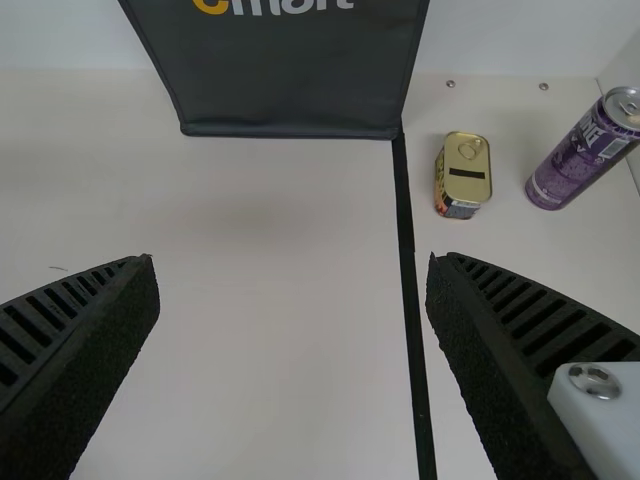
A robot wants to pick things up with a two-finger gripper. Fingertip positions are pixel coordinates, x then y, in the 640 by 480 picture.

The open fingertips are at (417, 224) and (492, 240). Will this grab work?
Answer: No

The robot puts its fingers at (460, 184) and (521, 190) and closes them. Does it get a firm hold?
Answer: No

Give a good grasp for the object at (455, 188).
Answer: [[428, 162], [489, 203]]

